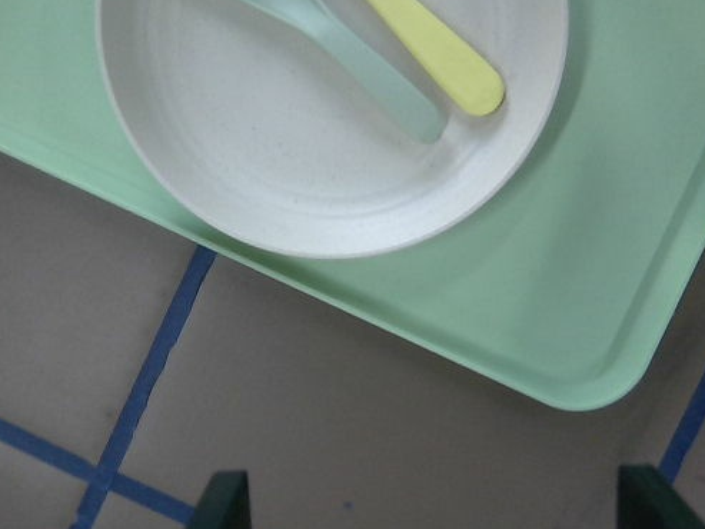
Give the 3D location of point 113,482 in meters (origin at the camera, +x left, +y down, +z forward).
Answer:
(0.114, 0.104, 0.325)

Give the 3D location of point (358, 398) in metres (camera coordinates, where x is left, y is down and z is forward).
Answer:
(-0.003, 0.063, 0.317)

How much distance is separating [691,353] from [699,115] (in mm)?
111

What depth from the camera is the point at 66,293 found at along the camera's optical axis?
0.320 meters

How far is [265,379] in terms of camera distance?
318 mm

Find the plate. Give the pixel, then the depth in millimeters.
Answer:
(279,147), 306 millimeters

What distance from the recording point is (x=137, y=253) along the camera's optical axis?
31.7 cm

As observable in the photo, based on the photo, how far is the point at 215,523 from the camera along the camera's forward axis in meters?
0.123

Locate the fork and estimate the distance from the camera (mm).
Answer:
(399,17), 295 mm

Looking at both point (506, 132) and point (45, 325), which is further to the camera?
point (45, 325)

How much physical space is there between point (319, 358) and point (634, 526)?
20.3 cm

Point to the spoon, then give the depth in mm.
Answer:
(313, 25), 303 mm

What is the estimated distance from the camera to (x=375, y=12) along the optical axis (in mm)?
300

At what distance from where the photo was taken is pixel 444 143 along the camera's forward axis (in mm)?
301

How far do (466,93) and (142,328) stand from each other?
0.611ft

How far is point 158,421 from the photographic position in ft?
1.056

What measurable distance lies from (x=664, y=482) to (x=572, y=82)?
21.5 cm

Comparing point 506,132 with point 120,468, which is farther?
point 120,468

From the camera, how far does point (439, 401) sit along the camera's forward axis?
0.315 meters
